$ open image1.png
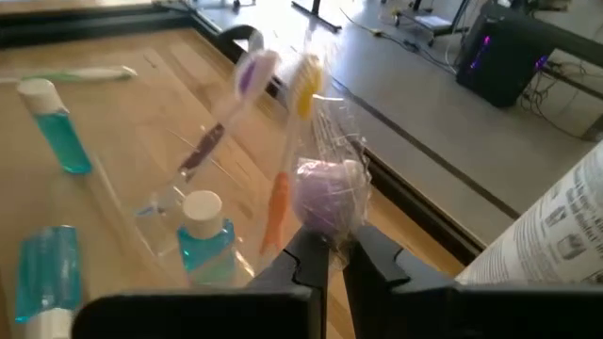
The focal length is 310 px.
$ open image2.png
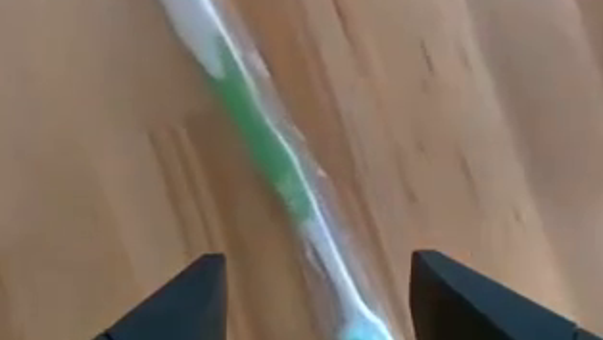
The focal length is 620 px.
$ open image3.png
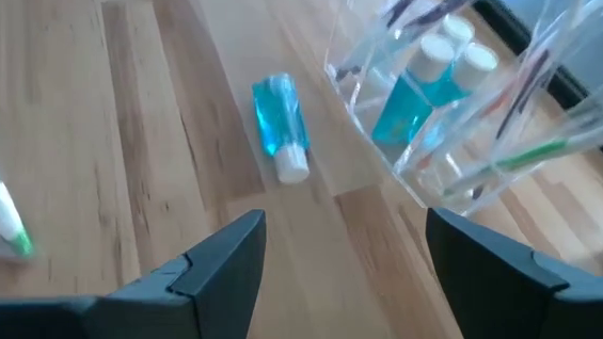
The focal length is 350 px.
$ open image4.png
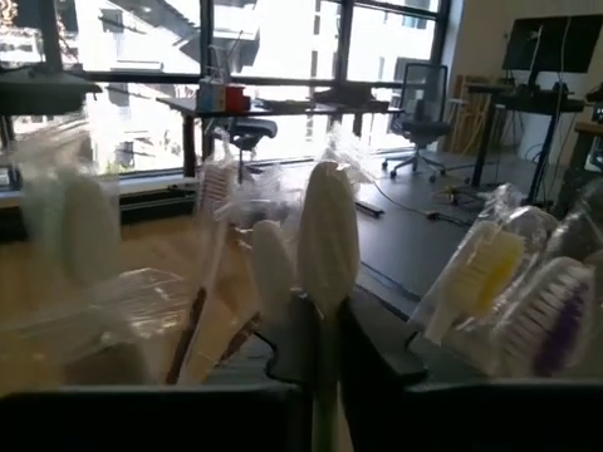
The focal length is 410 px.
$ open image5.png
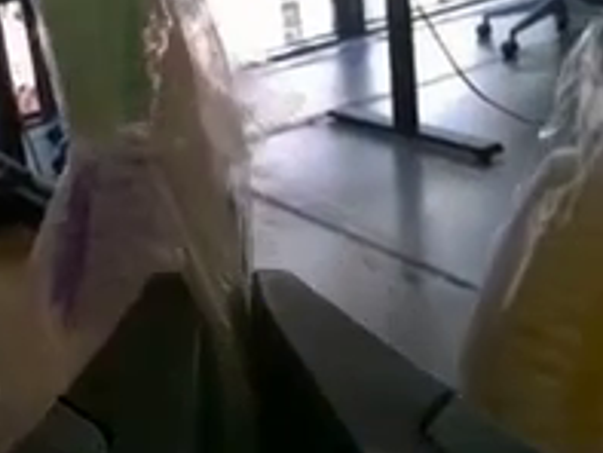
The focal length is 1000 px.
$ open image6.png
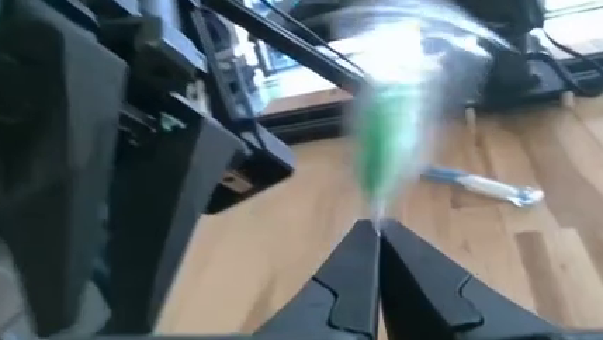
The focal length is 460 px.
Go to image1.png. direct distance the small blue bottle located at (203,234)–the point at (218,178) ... 15.1 cm.
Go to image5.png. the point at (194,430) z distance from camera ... 7.1 cm.
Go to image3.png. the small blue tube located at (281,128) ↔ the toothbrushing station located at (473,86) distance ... 13.1 cm.
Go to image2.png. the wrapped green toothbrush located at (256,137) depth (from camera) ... 19.3 cm.
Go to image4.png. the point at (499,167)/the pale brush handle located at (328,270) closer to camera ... The pale brush handle located at (328,270).
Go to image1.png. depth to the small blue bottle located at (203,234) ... 17.9 cm.
